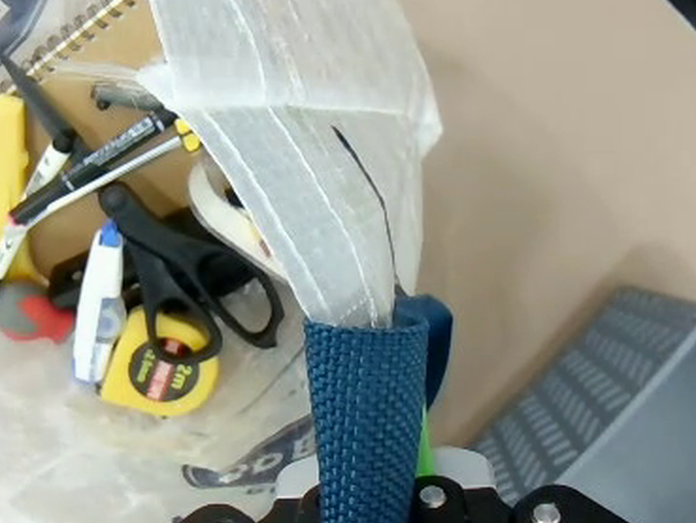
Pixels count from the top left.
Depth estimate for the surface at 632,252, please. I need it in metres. 0.395 m.
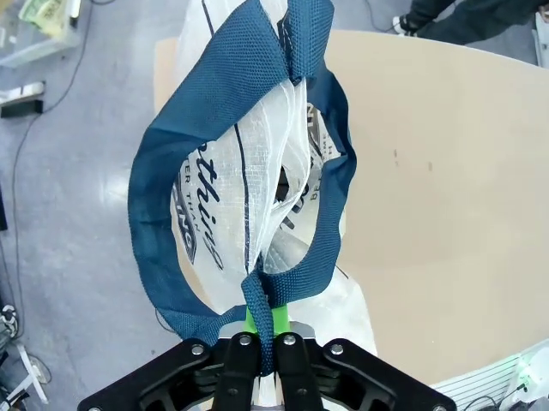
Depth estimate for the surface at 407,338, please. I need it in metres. 0.451 m.
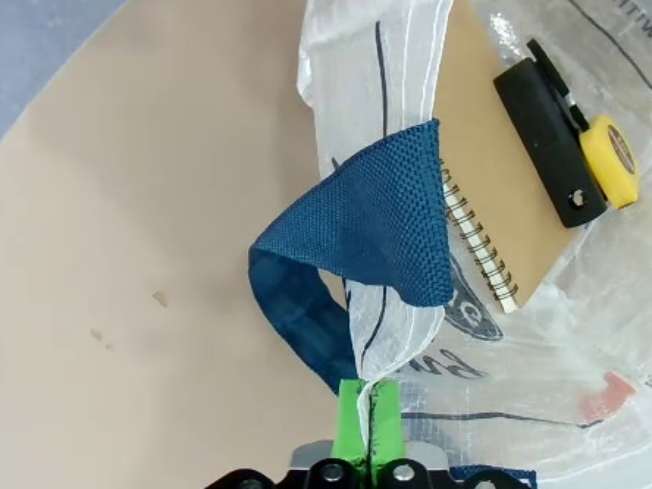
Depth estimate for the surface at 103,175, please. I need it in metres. 0.372 m.
